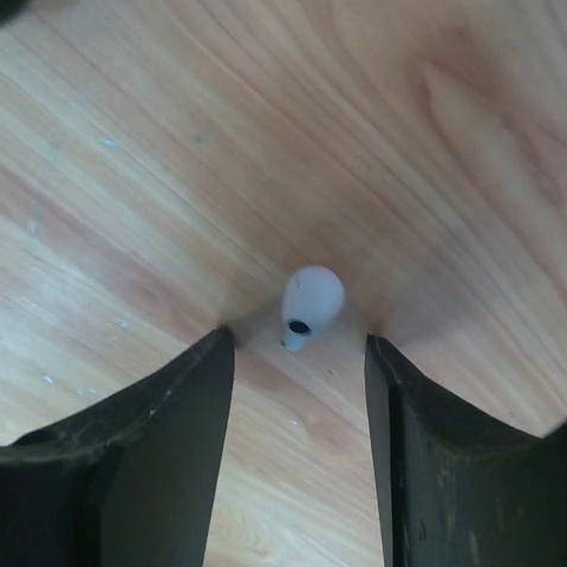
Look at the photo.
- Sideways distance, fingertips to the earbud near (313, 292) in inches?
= right: 0.2
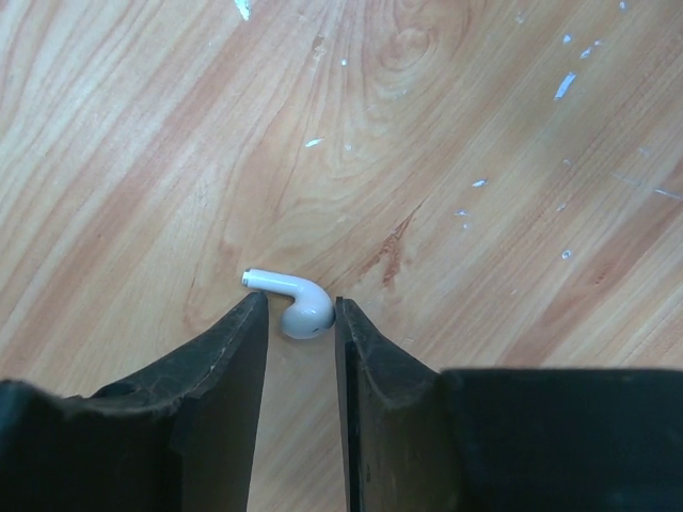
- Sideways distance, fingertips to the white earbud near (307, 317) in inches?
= right: 0.1
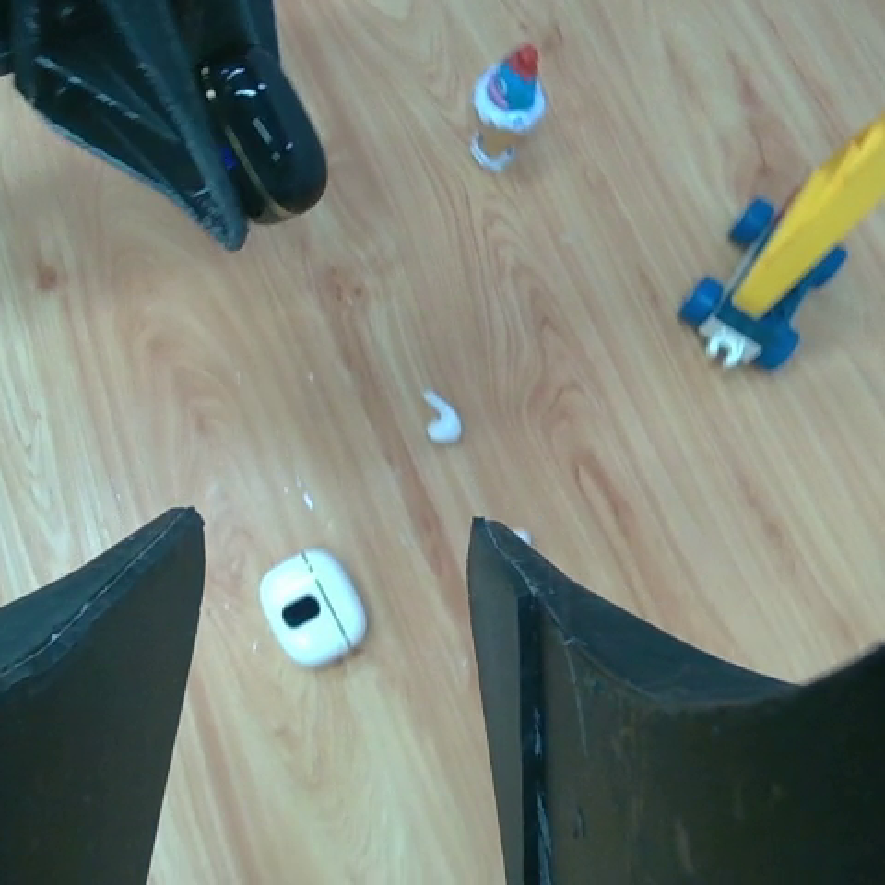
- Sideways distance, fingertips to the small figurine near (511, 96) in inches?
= right: 3.3
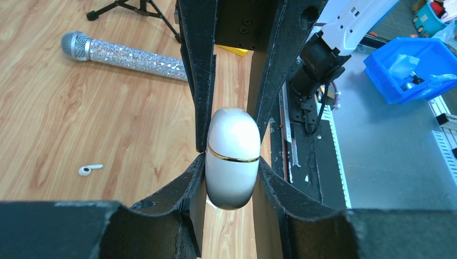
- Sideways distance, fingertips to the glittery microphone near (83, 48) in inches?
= left: 10.3
